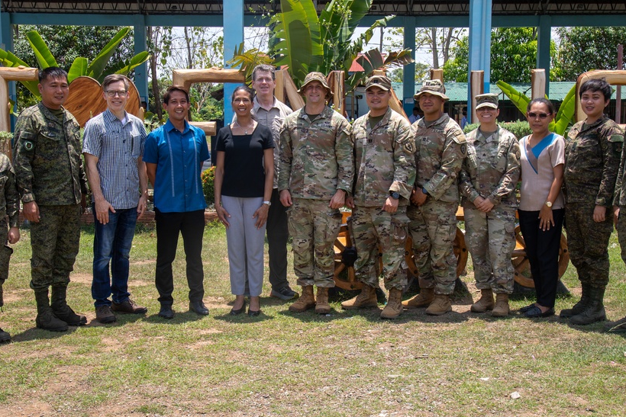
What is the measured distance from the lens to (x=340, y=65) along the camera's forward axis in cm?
1017

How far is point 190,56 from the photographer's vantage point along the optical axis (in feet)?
94.5

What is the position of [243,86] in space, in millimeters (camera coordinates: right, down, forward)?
(-598, -1058, 5768)

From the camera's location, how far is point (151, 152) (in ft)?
18.1

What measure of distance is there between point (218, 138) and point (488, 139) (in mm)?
2265

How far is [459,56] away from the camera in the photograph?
36246 millimetres

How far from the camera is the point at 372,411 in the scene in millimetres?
3681

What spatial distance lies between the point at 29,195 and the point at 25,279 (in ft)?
8.18

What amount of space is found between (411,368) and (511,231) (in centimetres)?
177

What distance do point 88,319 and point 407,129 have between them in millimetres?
3113

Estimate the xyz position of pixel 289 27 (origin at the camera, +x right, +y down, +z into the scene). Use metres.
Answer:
(-0.34, -2.61, 9.59)

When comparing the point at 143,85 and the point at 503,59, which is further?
the point at 503,59

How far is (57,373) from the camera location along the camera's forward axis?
170 inches

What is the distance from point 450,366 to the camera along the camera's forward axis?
172 inches

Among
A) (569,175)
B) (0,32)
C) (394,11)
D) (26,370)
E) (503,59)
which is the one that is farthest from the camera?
(503,59)

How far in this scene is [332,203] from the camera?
18.1ft

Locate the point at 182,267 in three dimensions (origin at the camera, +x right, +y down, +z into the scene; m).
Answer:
(-1.52, 0.68, 7.74)

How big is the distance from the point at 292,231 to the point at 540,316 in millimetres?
2202

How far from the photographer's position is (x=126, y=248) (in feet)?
18.4

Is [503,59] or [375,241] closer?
[375,241]

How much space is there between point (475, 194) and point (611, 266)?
294 centimetres

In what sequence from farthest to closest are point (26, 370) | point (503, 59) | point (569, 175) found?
point (503, 59) → point (569, 175) → point (26, 370)

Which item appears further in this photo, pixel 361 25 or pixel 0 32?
pixel 361 25
